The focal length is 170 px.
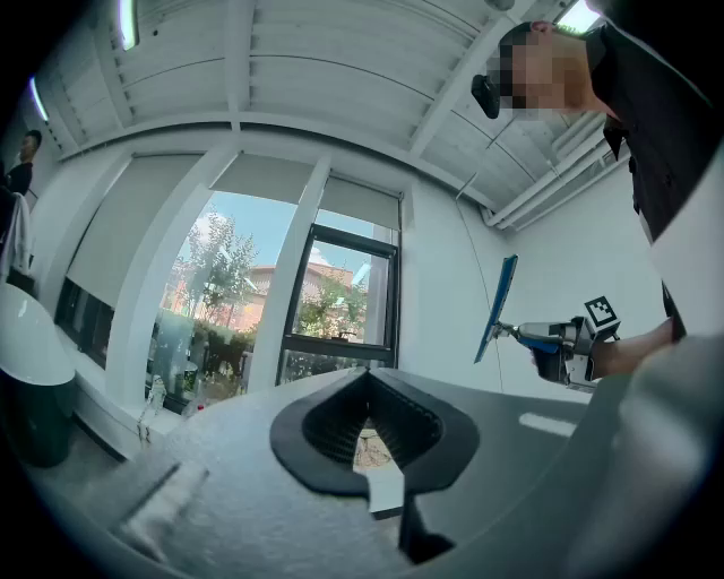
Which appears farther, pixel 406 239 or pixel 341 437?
pixel 406 239

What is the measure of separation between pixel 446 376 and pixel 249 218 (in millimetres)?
1750

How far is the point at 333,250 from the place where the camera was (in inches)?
54.38

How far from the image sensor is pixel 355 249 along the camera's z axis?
1356 mm

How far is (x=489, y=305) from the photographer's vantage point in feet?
4.099

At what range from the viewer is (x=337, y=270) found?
1.338m

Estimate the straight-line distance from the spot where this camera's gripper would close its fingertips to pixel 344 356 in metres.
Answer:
1.080

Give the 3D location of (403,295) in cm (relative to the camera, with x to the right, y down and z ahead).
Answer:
(28.8, 7.2, 123.7)

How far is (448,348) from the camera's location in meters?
0.991

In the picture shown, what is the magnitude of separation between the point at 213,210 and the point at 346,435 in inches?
64.86

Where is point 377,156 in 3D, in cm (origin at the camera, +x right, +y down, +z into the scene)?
(12.3, -123.4, 139.1)

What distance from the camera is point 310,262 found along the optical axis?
1283 mm

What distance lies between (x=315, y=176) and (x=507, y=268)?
1335 millimetres

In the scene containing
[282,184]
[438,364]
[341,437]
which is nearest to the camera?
[341,437]

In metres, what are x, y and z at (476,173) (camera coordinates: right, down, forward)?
(1.171, -1.175, 1.394)

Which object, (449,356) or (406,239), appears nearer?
(449,356)

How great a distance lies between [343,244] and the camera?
4.324 feet

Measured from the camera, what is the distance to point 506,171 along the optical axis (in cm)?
133.6

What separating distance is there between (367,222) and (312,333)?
103.8 cm

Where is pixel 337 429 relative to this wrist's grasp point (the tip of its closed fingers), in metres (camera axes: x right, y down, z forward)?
(-0.022, 0.020, -0.039)

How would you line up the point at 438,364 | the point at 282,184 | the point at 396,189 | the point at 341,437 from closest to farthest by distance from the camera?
the point at 341,437 < the point at 438,364 < the point at 282,184 < the point at 396,189

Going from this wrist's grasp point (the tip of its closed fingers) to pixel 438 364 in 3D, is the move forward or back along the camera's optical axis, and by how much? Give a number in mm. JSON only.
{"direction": "forward", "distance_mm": 826}

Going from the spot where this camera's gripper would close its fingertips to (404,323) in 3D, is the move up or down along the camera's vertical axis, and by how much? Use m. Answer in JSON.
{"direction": "down", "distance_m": 0.208}

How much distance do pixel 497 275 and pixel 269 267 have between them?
198.7cm

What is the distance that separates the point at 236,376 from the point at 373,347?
2.934 ft

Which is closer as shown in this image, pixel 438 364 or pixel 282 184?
pixel 438 364

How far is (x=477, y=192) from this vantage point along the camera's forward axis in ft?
5.005
